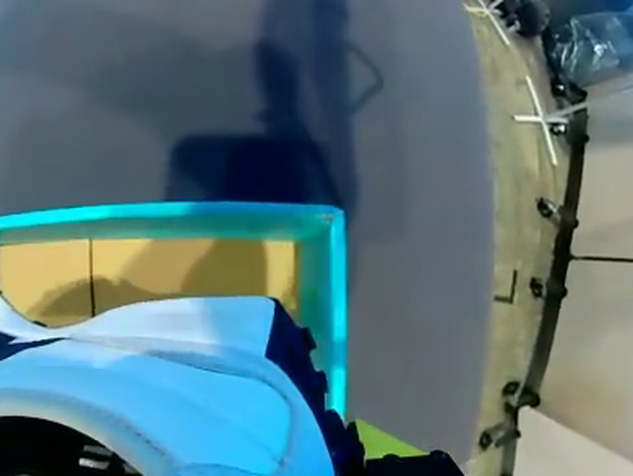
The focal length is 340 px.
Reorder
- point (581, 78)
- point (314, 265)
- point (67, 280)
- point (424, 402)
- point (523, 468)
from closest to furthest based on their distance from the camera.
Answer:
point (314, 265)
point (67, 280)
point (424, 402)
point (523, 468)
point (581, 78)

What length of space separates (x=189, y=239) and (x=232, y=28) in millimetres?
249

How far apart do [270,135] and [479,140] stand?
0.838ft

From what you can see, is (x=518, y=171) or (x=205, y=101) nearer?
(x=205, y=101)

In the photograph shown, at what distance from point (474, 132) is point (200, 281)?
1.190 feet

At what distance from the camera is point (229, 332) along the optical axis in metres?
0.104

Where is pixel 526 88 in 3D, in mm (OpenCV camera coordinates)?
(1026, -792, 1371)

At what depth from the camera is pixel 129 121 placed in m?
0.312

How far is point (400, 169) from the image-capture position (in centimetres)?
36.3

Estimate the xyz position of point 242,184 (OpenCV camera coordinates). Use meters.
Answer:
(-0.072, -0.054, 0.330)

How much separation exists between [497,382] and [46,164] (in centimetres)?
163.4

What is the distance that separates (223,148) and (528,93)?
1675 millimetres

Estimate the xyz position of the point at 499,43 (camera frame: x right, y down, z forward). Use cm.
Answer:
(89.1, -102.4, 135.4)

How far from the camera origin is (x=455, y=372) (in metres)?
0.364

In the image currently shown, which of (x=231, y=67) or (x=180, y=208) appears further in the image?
(x=231, y=67)

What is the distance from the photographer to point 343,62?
14.16 inches

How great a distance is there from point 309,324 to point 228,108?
0.231 meters

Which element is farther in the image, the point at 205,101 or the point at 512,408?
the point at 512,408

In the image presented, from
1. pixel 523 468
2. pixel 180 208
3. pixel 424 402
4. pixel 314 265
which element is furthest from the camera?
pixel 523 468

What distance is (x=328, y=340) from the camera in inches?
8.17

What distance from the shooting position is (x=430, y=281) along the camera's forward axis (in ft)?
1.189

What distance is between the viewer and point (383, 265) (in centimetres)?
35.3

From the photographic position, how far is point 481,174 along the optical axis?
385 millimetres
